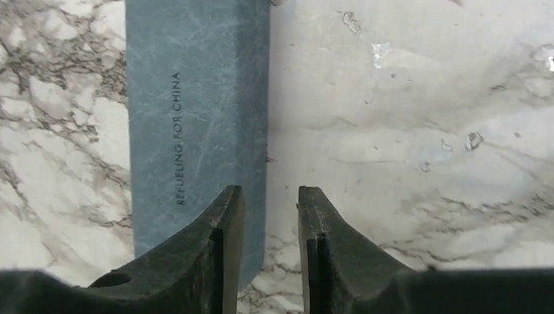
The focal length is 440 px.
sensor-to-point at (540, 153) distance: 0.185 m
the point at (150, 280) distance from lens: 0.074 m
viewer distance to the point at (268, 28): 0.220 m
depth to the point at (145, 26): 0.215 m
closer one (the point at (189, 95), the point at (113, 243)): The point at (189, 95)
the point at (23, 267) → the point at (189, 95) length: 0.230 m
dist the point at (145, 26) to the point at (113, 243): 0.155 m
